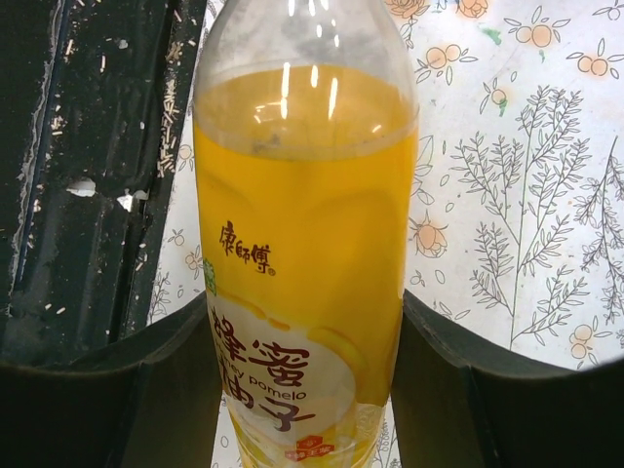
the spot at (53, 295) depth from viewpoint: 22.9 centimetres
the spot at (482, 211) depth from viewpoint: 21.5 centimetres
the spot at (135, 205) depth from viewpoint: 23.2 centimetres
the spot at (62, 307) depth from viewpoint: 22.9 centimetres
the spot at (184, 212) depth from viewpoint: 22.3 centimetres
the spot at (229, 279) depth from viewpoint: 7.8 centimetres
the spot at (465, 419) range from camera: 6.6 centimetres
